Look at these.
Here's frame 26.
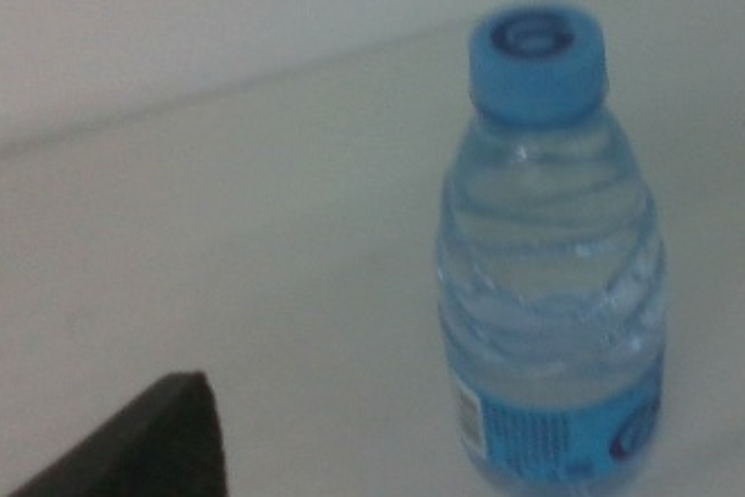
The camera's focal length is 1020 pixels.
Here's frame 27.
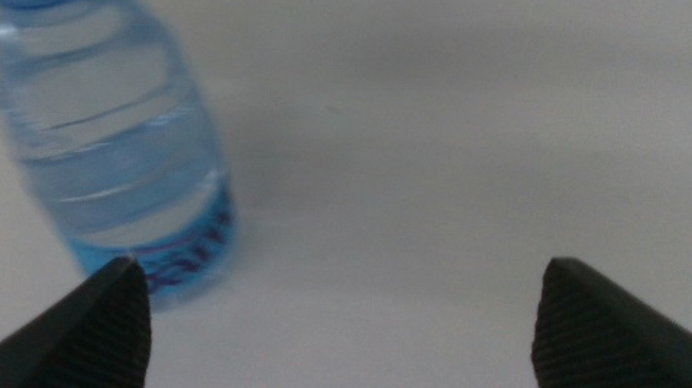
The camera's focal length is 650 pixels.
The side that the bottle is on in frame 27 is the left.
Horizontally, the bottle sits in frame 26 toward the right.
